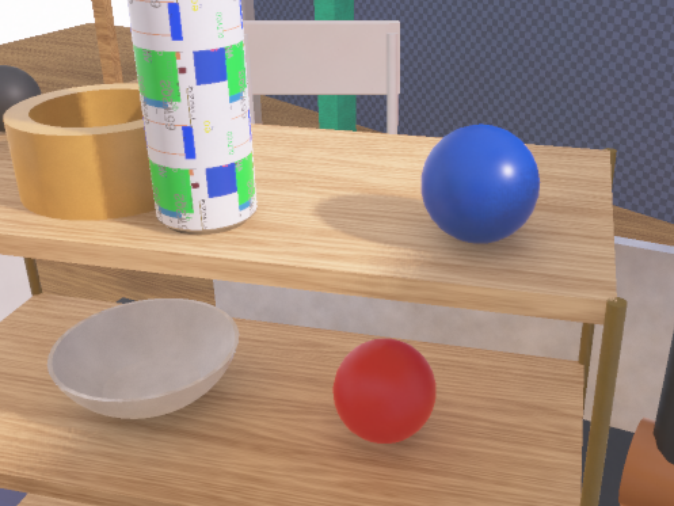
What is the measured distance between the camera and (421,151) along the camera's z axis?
0.53 metres

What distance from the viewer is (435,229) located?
1.370 ft

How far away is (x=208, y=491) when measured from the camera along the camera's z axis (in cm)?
49.4

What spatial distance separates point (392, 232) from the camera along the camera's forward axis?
0.42 m

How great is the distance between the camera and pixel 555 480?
487 millimetres

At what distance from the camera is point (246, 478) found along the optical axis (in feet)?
1.65

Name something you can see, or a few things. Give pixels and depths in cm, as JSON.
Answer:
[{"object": "ball", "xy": [384, 391], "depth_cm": 48.7}, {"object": "bowl", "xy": [144, 357], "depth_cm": 61.5}]

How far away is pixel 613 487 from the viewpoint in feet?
2.40
